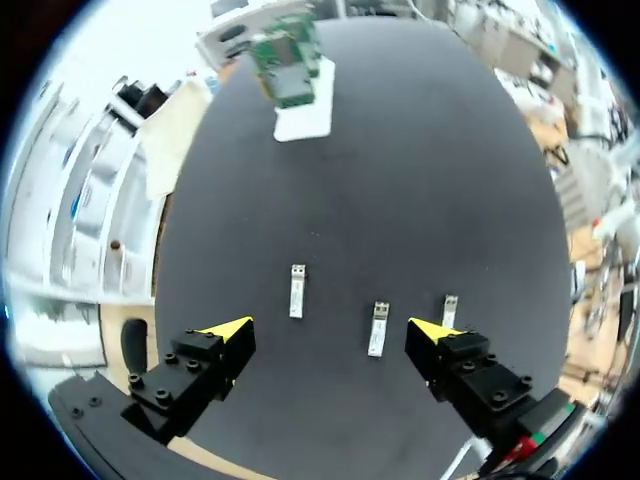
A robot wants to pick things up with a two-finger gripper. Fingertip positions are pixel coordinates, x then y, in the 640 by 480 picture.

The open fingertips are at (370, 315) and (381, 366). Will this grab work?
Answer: No

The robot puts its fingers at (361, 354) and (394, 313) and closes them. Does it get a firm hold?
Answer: No

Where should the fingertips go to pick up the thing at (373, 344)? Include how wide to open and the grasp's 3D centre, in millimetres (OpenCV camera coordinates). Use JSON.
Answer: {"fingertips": [[358, 327], [398, 328]], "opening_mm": 41, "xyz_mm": [50, 85, 198]}

